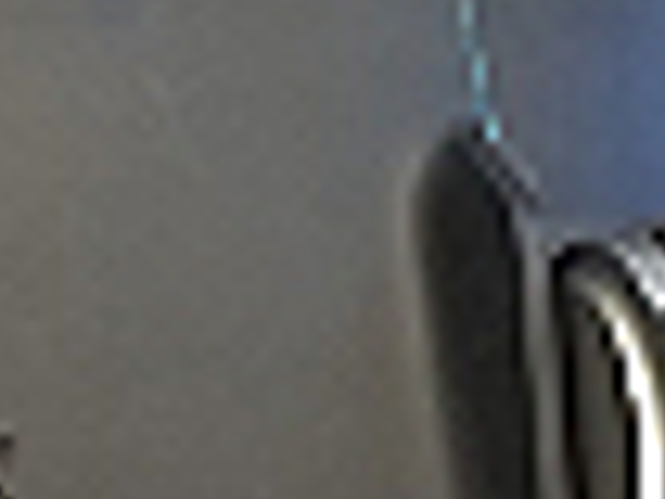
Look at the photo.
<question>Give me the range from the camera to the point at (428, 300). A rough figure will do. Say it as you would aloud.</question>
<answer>four hundred ten millimetres</answer>
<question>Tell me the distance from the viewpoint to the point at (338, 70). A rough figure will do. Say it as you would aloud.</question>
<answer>four hundred thirty-two millimetres</answer>
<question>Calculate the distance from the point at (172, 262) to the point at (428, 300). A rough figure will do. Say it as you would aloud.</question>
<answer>ninety millimetres</answer>
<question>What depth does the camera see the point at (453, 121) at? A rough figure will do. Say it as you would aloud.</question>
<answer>four hundred thirty-four millimetres</answer>
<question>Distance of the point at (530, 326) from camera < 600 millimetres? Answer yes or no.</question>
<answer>yes</answer>
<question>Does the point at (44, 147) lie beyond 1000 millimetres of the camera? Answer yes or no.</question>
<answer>no</answer>
